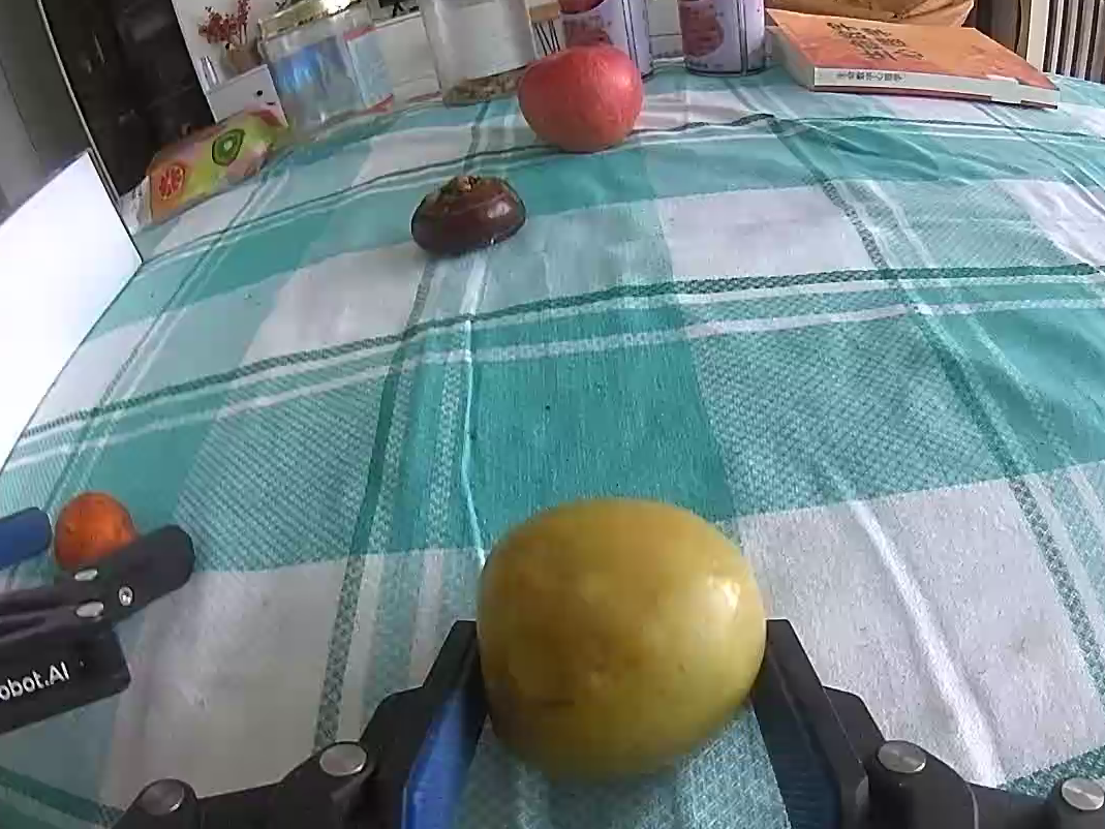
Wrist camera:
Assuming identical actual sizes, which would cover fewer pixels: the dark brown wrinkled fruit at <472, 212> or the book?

The book.

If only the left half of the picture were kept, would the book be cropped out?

Yes.

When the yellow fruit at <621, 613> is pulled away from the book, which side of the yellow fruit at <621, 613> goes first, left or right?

Left.

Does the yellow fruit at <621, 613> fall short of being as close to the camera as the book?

No.

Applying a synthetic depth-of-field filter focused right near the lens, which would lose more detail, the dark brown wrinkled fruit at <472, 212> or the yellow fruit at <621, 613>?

The dark brown wrinkled fruit.

